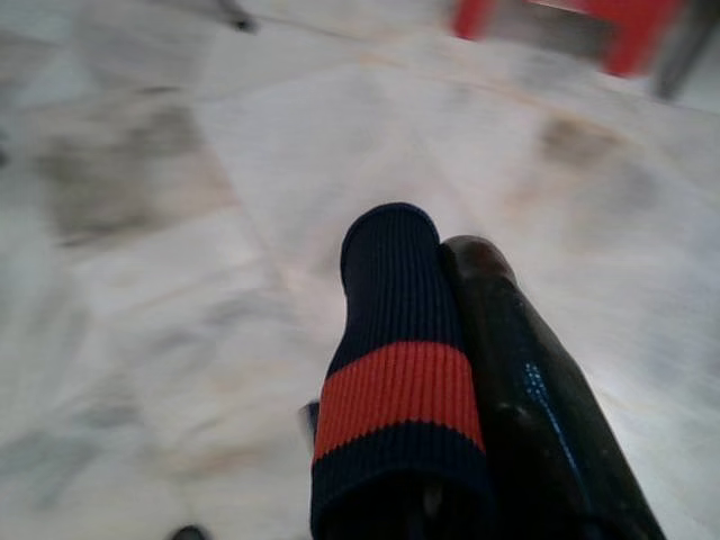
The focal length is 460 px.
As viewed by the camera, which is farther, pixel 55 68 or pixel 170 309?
pixel 55 68

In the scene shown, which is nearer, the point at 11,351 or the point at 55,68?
the point at 11,351

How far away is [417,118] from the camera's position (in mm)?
819

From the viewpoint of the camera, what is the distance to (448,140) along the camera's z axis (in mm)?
804

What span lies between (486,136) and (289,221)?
0.375m

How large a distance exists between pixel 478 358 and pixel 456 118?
2.676ft

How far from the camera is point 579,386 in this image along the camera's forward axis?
0.205ft

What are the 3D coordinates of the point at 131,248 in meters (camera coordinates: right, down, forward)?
(-0.406, -0.030, 0.802)

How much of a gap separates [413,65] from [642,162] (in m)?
0.439

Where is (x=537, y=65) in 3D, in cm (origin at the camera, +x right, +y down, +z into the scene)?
(32.2, -36.4, 83.1)

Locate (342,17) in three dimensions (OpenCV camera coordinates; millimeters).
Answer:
(-37, -491, 902)

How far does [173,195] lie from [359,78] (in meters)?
0.404

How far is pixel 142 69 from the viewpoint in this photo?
909 mm

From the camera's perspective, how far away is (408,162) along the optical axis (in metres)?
0.798

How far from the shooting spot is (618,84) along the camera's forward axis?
2.662 ft

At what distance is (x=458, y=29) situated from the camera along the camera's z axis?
84.7 centimetres

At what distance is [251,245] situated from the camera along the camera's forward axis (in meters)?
0.782

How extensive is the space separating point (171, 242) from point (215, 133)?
22.0 cm

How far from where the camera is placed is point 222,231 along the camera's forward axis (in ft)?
2.606

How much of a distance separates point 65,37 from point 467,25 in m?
0.828
